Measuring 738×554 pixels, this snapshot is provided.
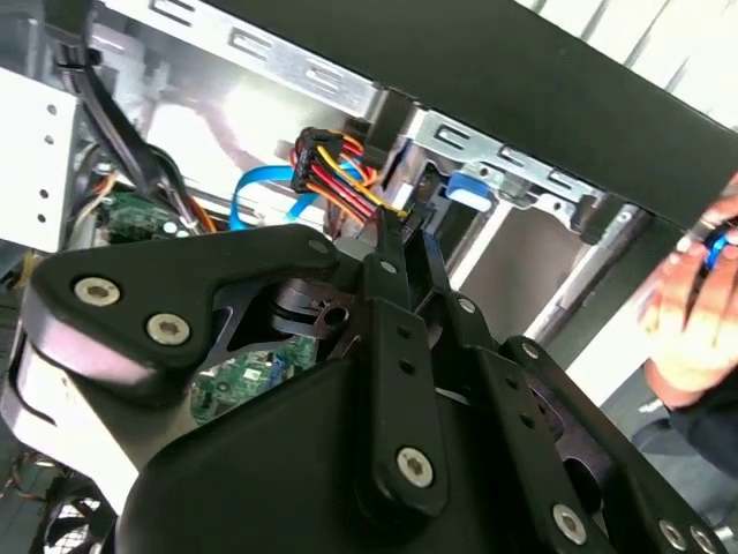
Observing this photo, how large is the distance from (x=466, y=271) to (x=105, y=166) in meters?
0.216

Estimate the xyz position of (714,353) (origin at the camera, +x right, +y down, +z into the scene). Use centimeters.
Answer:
(28.5, 6.6, 37.1)

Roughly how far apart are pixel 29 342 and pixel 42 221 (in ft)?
0.379

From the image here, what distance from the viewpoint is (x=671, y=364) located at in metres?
0.420

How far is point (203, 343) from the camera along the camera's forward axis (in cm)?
7.3

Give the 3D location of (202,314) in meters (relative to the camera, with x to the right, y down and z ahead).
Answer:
(-0.028, 0.007, 0.077)

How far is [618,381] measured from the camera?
0.484 metres

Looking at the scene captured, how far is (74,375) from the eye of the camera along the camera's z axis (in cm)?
6.7

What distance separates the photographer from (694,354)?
1.252 feet

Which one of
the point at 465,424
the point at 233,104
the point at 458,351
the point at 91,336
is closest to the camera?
the point at 91,336

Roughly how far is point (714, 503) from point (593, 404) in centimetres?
286.1

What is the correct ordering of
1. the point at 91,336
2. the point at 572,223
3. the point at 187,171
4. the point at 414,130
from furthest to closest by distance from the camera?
the point at 187,171, the point at 572,223, the point at 414,130, the point at 91,336

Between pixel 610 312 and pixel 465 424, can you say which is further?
pixel 610 312

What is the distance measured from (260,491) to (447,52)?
0.411 feet

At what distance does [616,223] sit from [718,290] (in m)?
0.248

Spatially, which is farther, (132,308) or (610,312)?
(610,312)

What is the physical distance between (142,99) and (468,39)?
182mm

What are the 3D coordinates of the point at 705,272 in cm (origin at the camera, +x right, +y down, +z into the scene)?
(27.6, 0.0, 36.9)

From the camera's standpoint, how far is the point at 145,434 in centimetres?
6.7

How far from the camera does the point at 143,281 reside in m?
0.077

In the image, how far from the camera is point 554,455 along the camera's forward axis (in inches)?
3.23

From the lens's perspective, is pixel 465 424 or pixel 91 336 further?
pixel 465 424

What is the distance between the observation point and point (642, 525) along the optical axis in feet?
0.265
